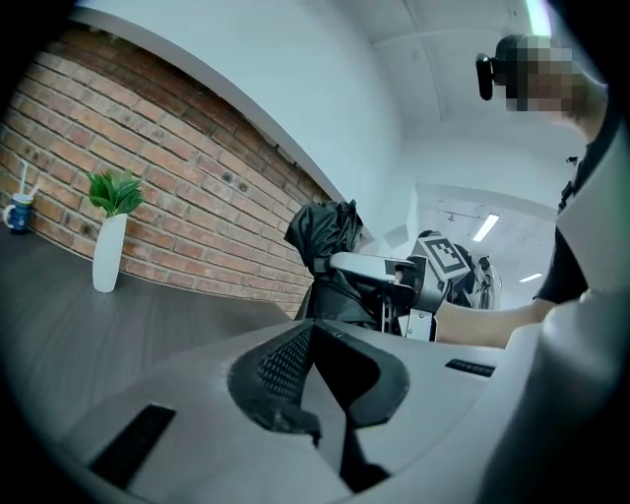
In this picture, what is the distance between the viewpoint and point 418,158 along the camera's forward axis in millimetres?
1292

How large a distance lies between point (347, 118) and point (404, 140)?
137.1cm

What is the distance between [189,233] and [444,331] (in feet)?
2.273

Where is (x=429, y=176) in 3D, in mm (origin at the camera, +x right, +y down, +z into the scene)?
(1137, -715, 1174)

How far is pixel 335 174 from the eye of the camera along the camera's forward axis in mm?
709

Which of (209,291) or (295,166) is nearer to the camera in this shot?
(209,291)

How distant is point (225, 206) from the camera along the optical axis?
19.99 inches

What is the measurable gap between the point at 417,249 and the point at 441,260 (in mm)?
34

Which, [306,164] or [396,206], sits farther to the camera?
[396,206]

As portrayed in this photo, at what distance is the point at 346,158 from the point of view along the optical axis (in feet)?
2.443

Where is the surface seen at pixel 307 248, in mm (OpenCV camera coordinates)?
(-10, 0, 202)

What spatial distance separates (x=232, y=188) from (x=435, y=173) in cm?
172.7

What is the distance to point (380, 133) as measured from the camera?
0.995 metres

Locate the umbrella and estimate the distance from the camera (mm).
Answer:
(330, 237), 201 mm

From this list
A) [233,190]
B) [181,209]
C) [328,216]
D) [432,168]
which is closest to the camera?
[328,216]

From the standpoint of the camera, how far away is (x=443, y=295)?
130mm

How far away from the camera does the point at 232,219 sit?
540 millimetres

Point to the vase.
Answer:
[106,255]

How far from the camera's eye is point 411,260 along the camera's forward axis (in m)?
0.166
